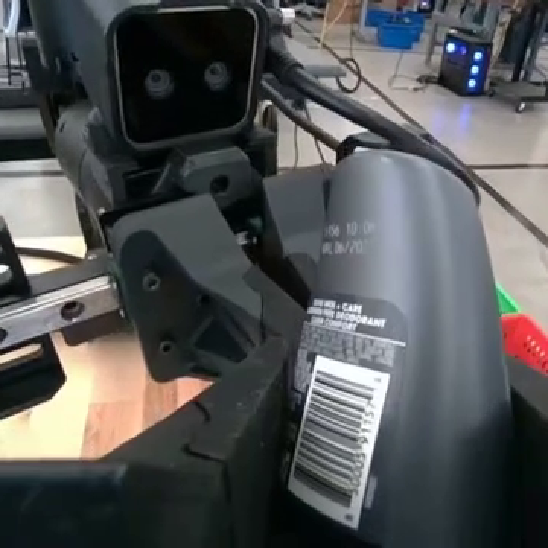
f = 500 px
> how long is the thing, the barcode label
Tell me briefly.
Judging from the image, the barcode label is about 2.3 centimeters long.
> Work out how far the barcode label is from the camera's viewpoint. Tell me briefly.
The barcode label lies at roughly 7.6 centimeters from the camera.
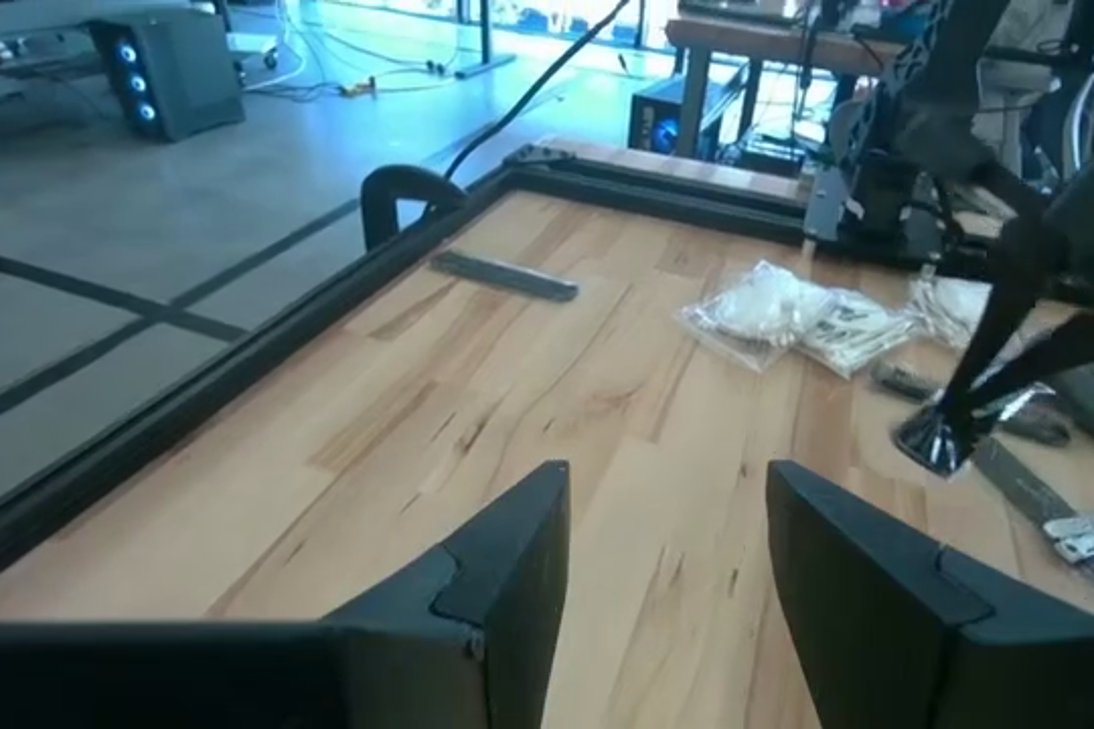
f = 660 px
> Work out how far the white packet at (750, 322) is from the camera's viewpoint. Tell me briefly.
The white packet at (750, 322) lies at roughly 47.4 centimeters from the camera.
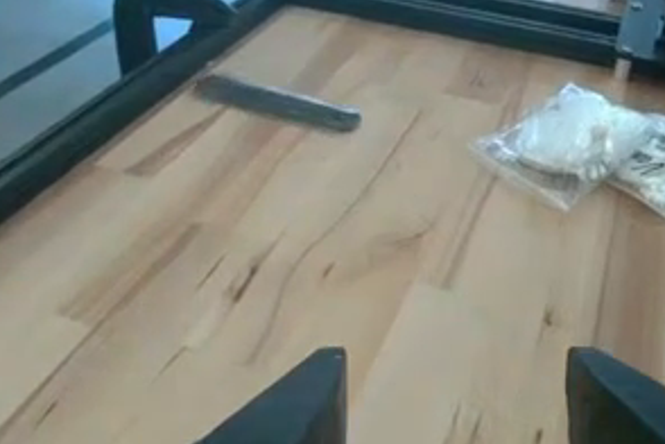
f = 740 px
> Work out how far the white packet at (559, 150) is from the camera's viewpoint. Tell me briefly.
The white packet at (559, 150) lies at roughly 46.9 centimeters from the camera.
